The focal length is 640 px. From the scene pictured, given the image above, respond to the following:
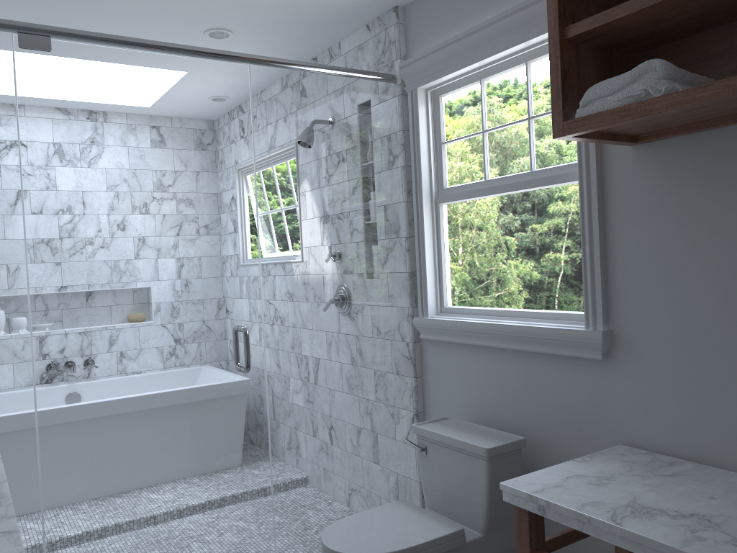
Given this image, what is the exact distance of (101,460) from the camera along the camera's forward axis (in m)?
4.90

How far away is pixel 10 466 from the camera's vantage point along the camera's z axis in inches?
184

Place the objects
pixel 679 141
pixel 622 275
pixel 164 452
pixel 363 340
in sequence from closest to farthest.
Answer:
pixel 679 141
pixel 622 275
pixel 164 452
pixel 363 340

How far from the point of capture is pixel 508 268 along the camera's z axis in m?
14.3

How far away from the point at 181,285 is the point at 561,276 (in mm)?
9489

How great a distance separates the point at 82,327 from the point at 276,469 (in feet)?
7.30

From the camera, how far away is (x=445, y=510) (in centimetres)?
243

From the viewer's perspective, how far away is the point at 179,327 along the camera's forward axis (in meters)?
6.31

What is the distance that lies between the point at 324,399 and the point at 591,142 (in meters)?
3.96

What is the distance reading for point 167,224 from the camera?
6.72m

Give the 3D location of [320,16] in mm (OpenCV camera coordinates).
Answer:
(-224, -1213, 2984)

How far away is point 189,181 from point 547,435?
18.6 feet

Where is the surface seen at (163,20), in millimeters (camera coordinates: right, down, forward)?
(-944, -1175, 2932)

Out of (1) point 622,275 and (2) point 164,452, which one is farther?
(2) point 164,452

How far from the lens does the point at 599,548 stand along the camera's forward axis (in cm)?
216

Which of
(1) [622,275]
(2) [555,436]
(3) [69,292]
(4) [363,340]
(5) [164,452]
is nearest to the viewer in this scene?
(1) [622,275]

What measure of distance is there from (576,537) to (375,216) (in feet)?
15.2

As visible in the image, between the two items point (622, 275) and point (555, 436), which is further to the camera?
point (555, 436)

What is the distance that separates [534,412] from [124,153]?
19.0ft

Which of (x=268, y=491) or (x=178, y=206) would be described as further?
(x=178, y=206)

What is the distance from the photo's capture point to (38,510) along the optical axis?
15.3 feet

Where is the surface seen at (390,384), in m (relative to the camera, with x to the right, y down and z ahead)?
(0.19, 0.93, 5.49)

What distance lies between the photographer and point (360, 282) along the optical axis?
5890 mm
